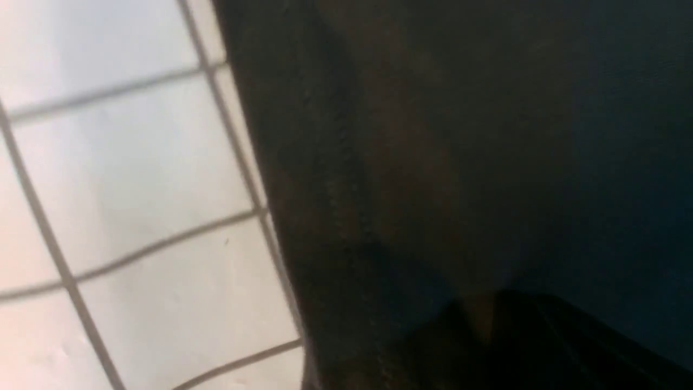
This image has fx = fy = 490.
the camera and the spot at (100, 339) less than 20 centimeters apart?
Yes
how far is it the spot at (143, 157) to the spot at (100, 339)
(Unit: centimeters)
4.8
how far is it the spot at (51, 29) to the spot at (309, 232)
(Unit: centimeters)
7.2
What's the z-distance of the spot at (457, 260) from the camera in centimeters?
11.9
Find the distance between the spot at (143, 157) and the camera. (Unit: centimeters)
11.4
